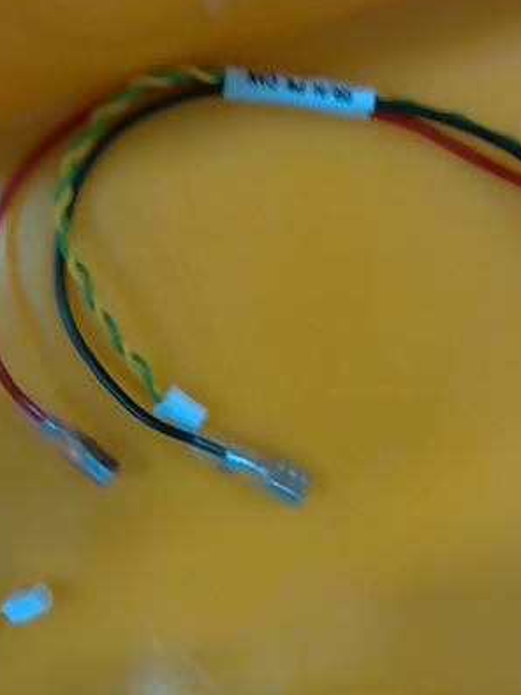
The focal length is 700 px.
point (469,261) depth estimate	12.0 cm
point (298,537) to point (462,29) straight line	9.3 cm
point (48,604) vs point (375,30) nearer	point (375,30)
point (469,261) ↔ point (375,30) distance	4.0 cm
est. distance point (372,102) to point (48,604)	11.2 cm
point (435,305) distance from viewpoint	12.2 cm
